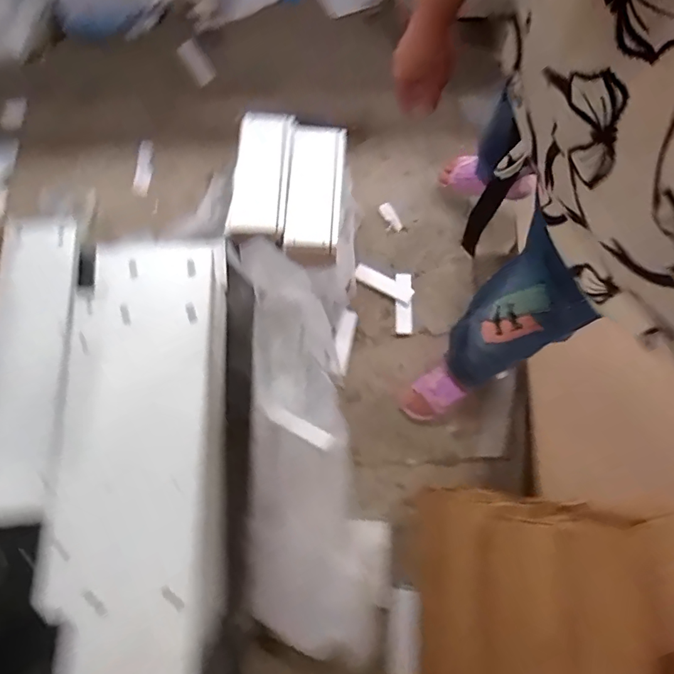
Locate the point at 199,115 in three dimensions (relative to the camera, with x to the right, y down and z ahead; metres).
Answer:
(-0.405, -0.656, 1.419)

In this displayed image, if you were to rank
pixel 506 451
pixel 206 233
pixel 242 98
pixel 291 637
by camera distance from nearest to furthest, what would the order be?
pixel 291 637, pixel 506 451, pixel 206 233, pixel 242 98

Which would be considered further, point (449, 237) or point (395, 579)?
point (449, 237)

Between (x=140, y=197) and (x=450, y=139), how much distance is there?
90.5cm

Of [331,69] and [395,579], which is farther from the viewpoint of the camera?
[331,69]

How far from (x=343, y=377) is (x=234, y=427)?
28.6cm

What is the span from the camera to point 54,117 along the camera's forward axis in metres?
1.316

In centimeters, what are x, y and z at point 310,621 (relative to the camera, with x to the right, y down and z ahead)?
(-5.4, 59.1, 99.7)

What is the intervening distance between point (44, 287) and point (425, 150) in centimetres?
106.0

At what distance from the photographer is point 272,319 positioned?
1.141 m

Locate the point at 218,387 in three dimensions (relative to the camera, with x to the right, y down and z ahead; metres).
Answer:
(-0.247, 0.105, 0.999)

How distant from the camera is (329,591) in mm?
1022

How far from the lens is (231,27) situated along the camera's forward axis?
4.996 feet

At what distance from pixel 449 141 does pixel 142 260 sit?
0.907 metres

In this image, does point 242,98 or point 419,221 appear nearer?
point 419,221

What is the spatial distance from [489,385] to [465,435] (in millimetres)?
135

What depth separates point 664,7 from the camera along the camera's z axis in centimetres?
20.1

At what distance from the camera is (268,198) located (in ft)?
3.547

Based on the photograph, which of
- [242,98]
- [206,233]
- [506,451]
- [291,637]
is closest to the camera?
[291,637]

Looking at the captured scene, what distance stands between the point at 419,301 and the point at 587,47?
3.352 feet

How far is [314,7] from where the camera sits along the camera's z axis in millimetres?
1588

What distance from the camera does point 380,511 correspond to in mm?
1089

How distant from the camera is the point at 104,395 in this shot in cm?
100.9
